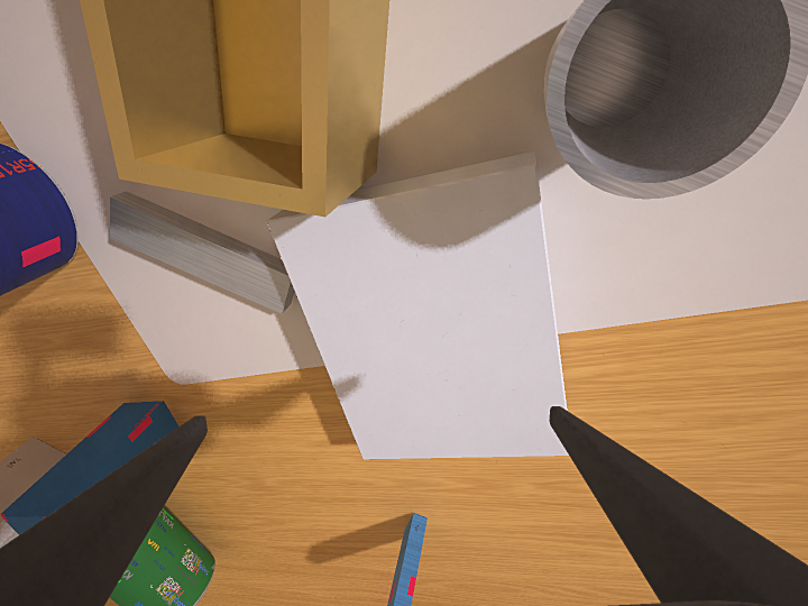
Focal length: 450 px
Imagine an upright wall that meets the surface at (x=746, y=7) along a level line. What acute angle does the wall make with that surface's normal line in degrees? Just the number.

88

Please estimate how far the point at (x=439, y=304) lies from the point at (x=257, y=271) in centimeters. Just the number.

10

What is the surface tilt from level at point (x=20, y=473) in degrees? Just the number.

90

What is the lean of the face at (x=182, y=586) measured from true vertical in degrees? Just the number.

19

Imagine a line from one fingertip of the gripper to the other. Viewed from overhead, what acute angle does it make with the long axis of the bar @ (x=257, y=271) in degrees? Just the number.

20

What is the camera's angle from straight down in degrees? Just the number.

32

